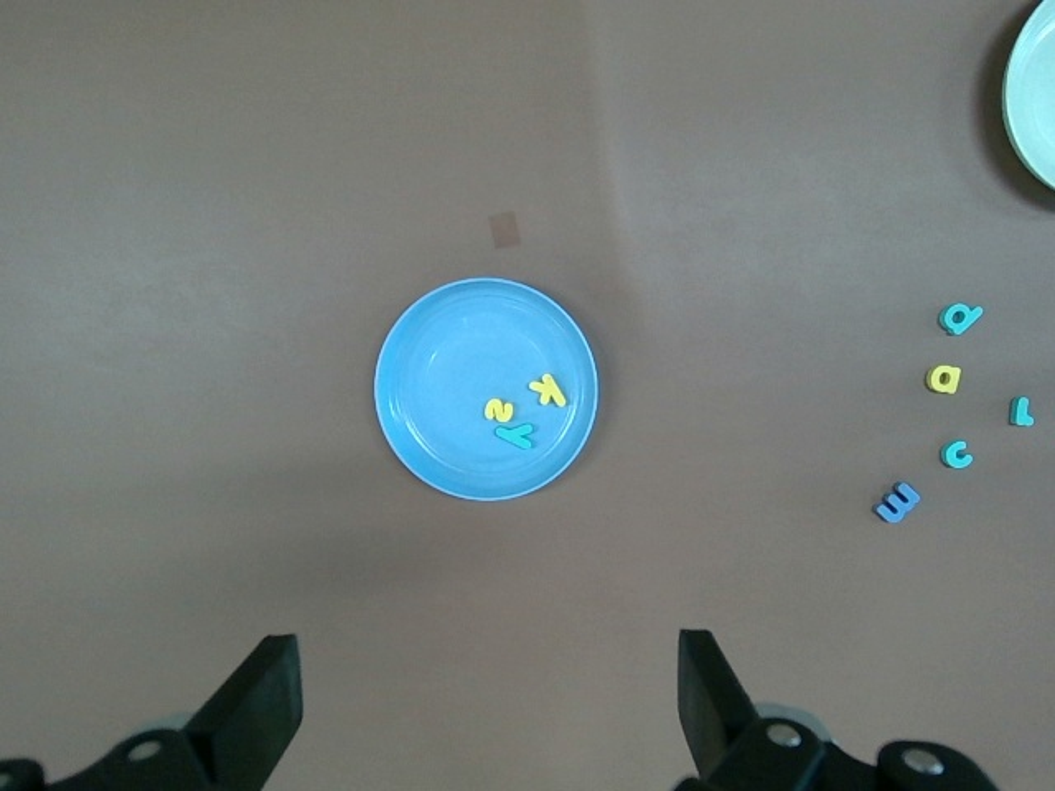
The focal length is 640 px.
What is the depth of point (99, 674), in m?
0.627
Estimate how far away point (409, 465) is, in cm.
57.5
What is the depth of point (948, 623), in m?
0.602
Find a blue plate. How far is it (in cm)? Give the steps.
Position in the image: (473, 341)
Opposite edges: (375, 389), (597, 389)
Size in pixels = 597 - 375 = 222 px
Actual size ~ 19.7 cm
Depth = focal length * actual size / size in pixels = 640 * 19.7 / 222 = 56.8 cm
